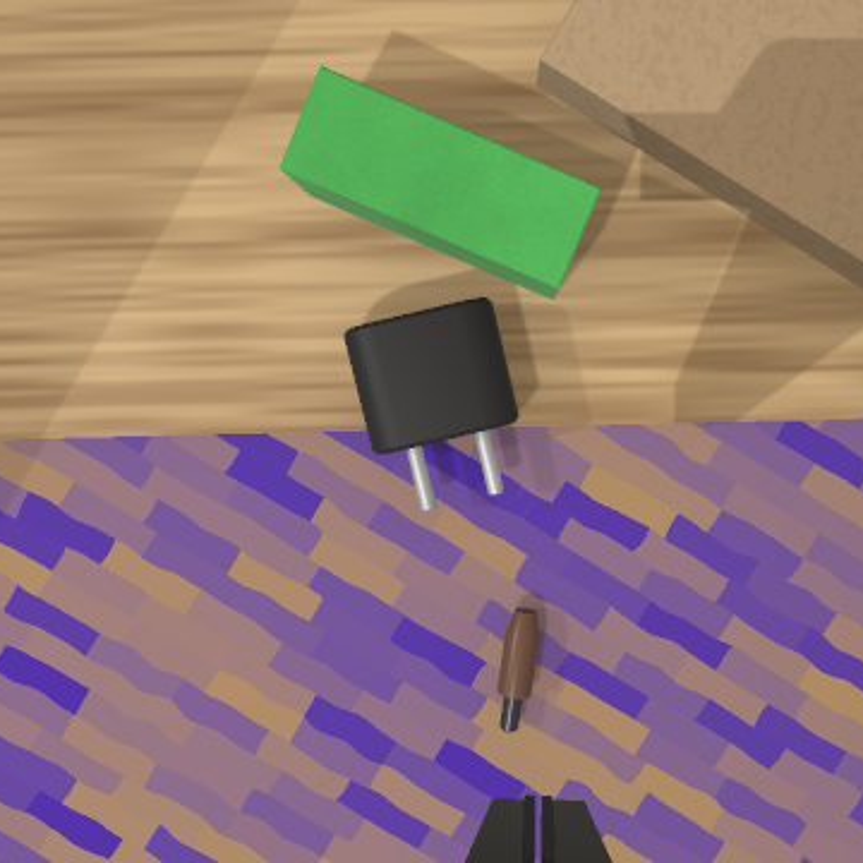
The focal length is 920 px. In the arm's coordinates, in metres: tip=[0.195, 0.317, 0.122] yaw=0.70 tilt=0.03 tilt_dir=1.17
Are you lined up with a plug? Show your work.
Plug: pixel (518, 665)
Going straight down, the gripper lands at: (525, 629)
Error right in the image ≈ -0.001 m
Error up in the image ≈ -0.011 m
Image right, in the arm's axes = (cos(yaw), sin(yaw)) = (cos(0.70), sin(0.70)) = (0.765, 0.644)
Image up, in the arm's axes = (-sin(yaw), cos(yaw)) = (-0.644, 0.765)
Move = error right × image right + error up × image up = -0.001 × (0.765, 0.644) + (-0.011) × (-0.644, 0.765) = (0.006, -0.009) m
Goal = tip + move = (0.195, 0.317) + (0.006, -0.009) = (0.201, 0.308) m
Distance to move = √(0.006² + (-0.009)²) = 0.011 m
Lined up (within 0.02 m)? 0.011 < 0.02, so yes
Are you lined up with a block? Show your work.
Block: pixel (439, 183)
Going straight down, the gripper lands at: (525, 629)
Error right in the image ≈ -0.023 m
Error up in the image ≈ 0.117 m
Image right, in the arm's axes = (cos(yaw), sin(yaw)) = (cos(0.70), sin(0.70)) = (0.765, 0.644)
Image up, in the arm's axes = (-sin(yaw), cos(yaw)) = (-0.644, 0.765)
Move = error right × image right + error up × image up = -0.023 × (0.765, 0.644) + 0.117 × (-0.644, 0.765) = (-0.093, 0.075) m
Goal = tip + move = (0.195, 0.317) + (-0.093, 0.075) = (0.102, 0.392) m
Distance to move = √((-0.093)² + 0.075²) = 0.119 m
Lined up (within 0.02 m)? 0.119 ≥ 0.02, so no
